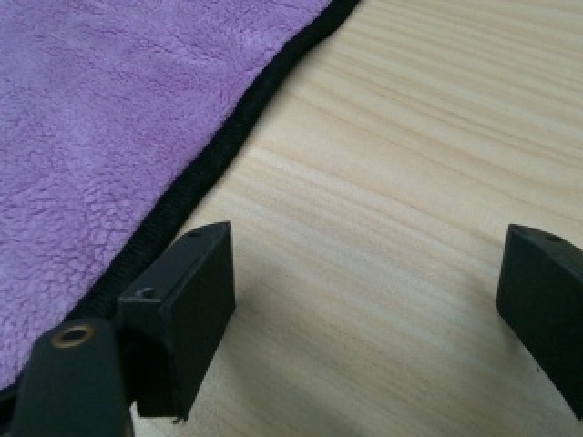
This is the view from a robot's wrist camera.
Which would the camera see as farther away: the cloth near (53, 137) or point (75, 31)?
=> point (75, 31)
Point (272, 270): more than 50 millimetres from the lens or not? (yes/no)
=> yes
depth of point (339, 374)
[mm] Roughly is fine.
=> about 96 millimetres
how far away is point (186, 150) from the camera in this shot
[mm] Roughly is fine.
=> about 135 millimetres
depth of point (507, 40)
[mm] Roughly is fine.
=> about 152 millimetres
